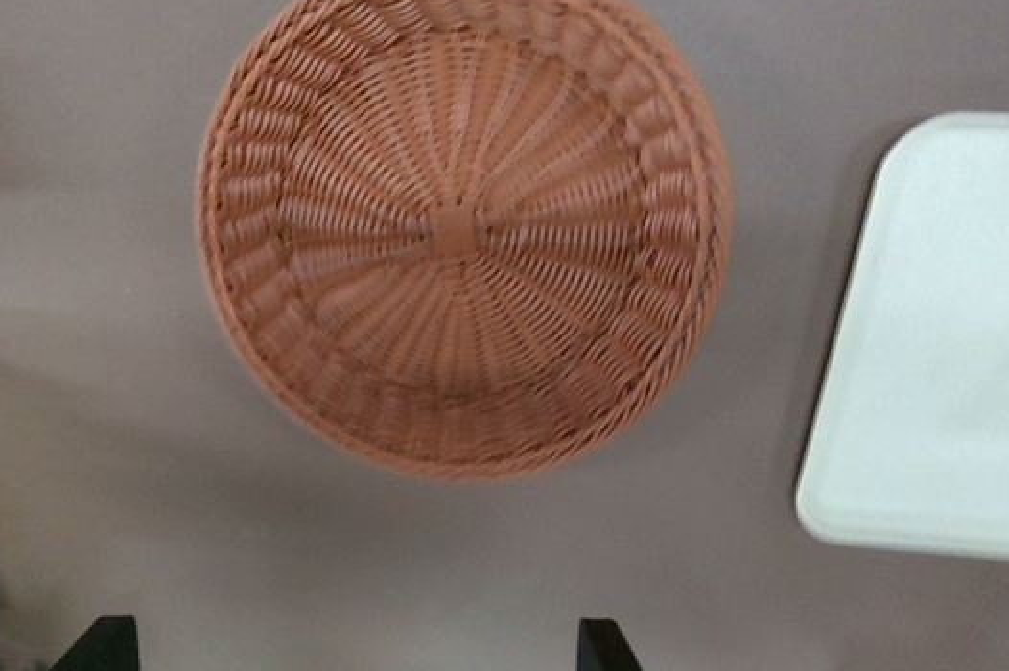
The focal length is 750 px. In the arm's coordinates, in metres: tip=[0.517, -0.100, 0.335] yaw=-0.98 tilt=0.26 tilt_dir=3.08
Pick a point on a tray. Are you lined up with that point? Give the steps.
Tray: at (931, 361)
Going straight down, the gripper lands at: (478, 286)
Error right in the image ~ 0.273 m
Error up in the image ~ -0.041 m
Image right, in the arm's axes = (cos(yaw), sin(yaw)) = (cos(-0.98), sin(-0.98)) = (0.557, -0.830)
Image up, in the arm's axes = (-sin(yaw), cos(yaw)) = (0.830, 0.557)
Move = error right * image right + error up * image up = 0.273 * (0.557, -0.830) + (-0.041) * (0.830, 0.557) = (0.118, -0.249) m
New position = tip + move = (0.517, -0.100) + (0.118, -0.249) = (0.635, -0.349) m
Length of the move = sqrt(0.118**2 + (-0.249)**2) = 0.276 m
Lined up (within 0.02 m)? 0.276 >= 0.02, so no
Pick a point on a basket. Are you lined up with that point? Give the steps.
Basket: at (463, 208)
Going straight down, the gripper lands at: (478, 286)
Error right in the image ~ -0.010 m
Error up in the image ~ 0.049 m
Image right, in the arm's axes = (cos(yaw), sin(yaw)) = (cos(-0.98), sin(-0.98)) = (0.557, -0.830)
Image up, in the arm's axes = (-sin(yaw), cos(yaw)) = (0.830, 0.557)
Move = error right * image right + error up * image up = -0.010 * (0.557, -0.830) + 0.049 * (0.830, 0.557) = (0.035, 0.036) m
New position = tip + move = (0.517, -0.100) + (0.035, 0.036) = (0.552, -0.064) m
Length of the move = sqrt(0.035**2 + 0.036**2) = 0.050 m
Lined up (within 0.02 m)? 0.050 >= 0.02, so no
